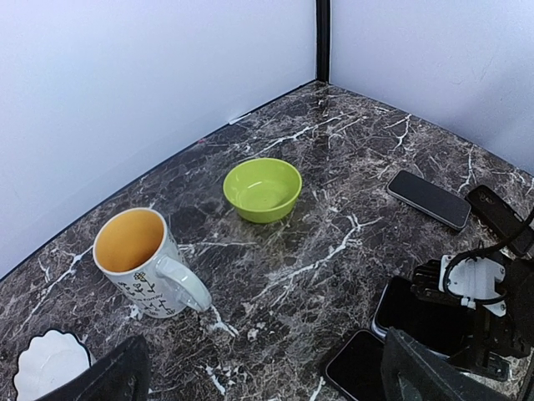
Which way the small white scalloped dish at <54, 359> moves to reach the green bowl at <262, 188>, left or right in the image: right.
toward the green bowl at <262, 188>, the camera-relative depth direction for the black phone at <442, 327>: farther
To reach the black phone, the green bowl at <262, 188> would have to move horizontally in the image, toward the right.
